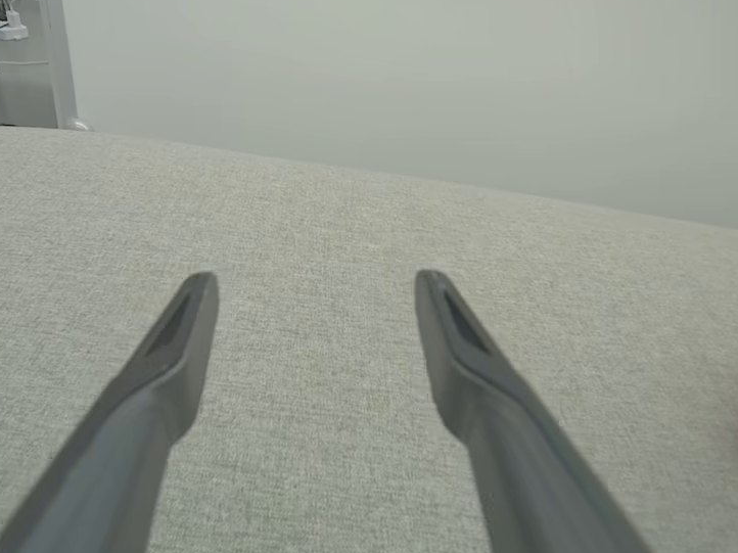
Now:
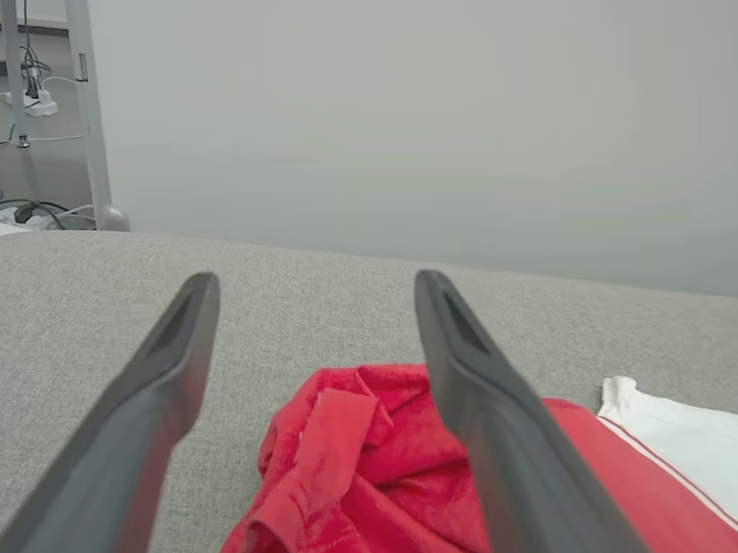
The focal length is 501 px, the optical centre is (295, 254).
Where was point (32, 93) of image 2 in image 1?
[0, 15]
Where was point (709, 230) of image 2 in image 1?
[718, 166]
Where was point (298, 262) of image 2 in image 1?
[281, 165]
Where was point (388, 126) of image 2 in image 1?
[386, 33]
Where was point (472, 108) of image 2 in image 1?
[479, 16]
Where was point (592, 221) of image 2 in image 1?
[597, 151]
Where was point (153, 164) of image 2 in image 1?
[123, 70]
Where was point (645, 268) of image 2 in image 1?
[647, 205]
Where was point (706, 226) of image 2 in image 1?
[715, 161]
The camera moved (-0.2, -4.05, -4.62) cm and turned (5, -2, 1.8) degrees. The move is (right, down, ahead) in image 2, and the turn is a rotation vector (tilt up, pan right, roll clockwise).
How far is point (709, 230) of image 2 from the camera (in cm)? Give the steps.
Same point in image 1: (718, 166)
Lens distortion: too large to triangulate
Estimated depth ~ 62.7 cm
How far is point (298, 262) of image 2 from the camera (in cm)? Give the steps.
Same point in image 1: (281, 165)
Lens distortion: small
Without the rotation = (281, 165) rotated by (-5, 2, -1.8) degrees = (296, 210)
Shift in y = 210 - 262 = -52 px
Pixels from centre = 210 - 254 = -44 px
Depth = (focal length * move down - pixels from centre * move ahead) / shift = (501 * (-4.05) - (-44) * (-4.62)) / (-52) = (-2029.05 - 203.28) / (-52) = -2232.33 / (-52) = 42.9 cm
